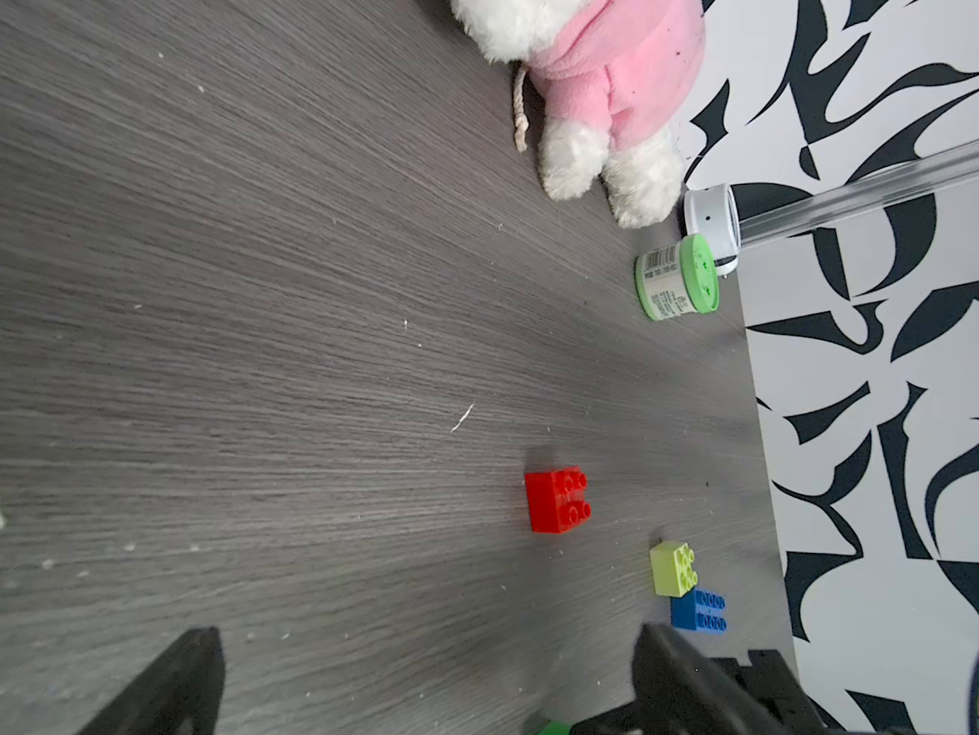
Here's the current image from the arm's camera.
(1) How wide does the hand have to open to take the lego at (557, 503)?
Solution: 3.4 cm
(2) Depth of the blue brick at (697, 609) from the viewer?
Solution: 39.9 cm
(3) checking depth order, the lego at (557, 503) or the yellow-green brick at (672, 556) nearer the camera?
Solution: The lego
